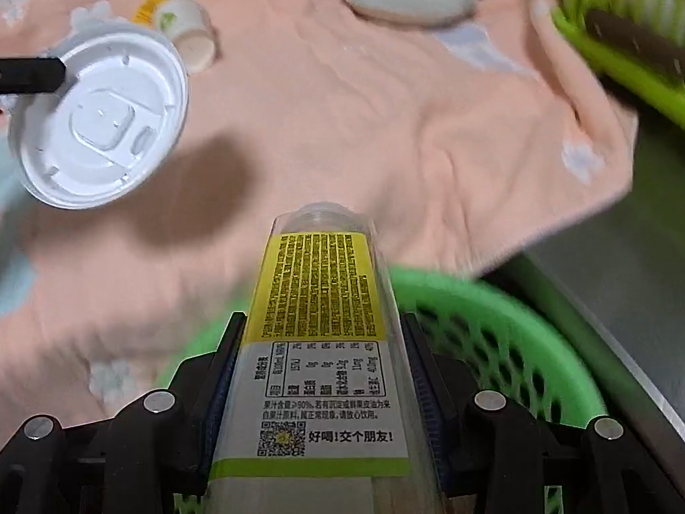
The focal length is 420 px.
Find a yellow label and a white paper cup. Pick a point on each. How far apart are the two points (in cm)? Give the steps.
Yellow label: at (315, 291), depth ≈ 10.9 cm
White paper cup: at (180, 19), depth ≈ 38.7 cm
Gap across the image ≈ 27.2 cm
Depth gap = 38.7 − 10.9 = 27.8 cm
Total distance = √(gap across the image² + depth gap²) = √(27.2² + 27.8²) = 38.9 cm
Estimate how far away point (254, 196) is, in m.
0.265
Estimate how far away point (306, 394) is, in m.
0.078
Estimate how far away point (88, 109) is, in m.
0.169
